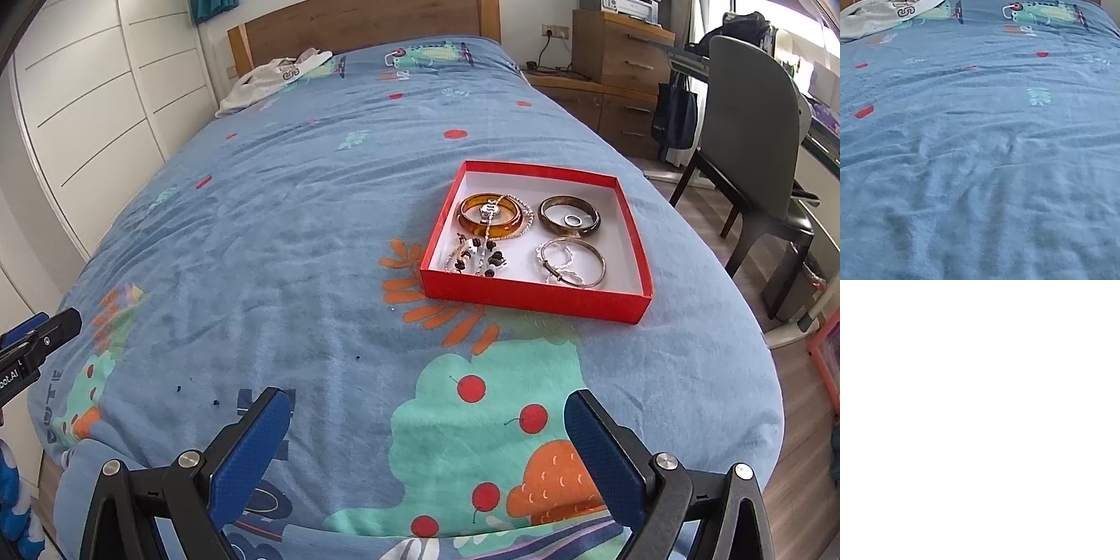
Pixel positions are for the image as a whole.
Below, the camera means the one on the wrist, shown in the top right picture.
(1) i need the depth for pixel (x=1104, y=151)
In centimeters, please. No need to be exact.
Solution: It's about 47 cm away.
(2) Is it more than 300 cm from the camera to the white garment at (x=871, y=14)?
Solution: nope
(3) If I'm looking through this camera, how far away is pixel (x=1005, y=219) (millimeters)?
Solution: Maybe 355 mm.
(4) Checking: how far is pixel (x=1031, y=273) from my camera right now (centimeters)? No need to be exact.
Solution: 29 cm from the camera.
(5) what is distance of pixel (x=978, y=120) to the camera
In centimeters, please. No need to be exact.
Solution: 55 cm or so.
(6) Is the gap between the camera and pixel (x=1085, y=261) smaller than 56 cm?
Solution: yep
